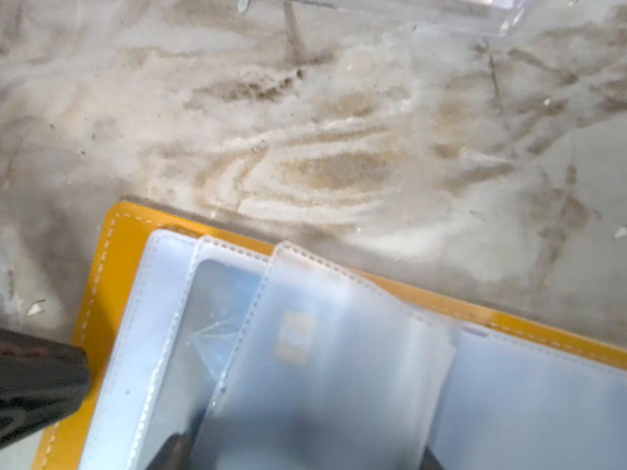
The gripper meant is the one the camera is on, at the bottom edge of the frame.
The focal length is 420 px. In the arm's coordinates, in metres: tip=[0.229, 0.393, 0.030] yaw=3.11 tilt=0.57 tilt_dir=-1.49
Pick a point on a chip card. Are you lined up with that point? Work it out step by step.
Chip card: at (297, 333)
Where the gripper would land: (293, 434)
Gap right in the picture ≈ 0.002 m
Gap up in the picture ≈ 0.026 m
Picture right, in the arm's axes = (cos(yaw), sin(yaw)) = (cos(3.11), sin(3.11)) = (-1.000, 0.032)
Picture up, in the arm's axes = (-sin(yaw), cos(yaw)) = (-0.032, -1.000)
Move = gap right · picture right + gap up · picture up = 0.002 · (-1.000, 0.032) + 0.026 · (-0.032, -1.000) = (-0.003, -0.026) m
Target = tip + move = (0.229, 0.393) + (-0.003, -0.026) = (0.226, 0.367) m
Length of the move = √((-0.003)² + (-0.026)²) = 0.026 m
Lined up (within 0.02 m)? 0.026 ≥ 0.02, so no
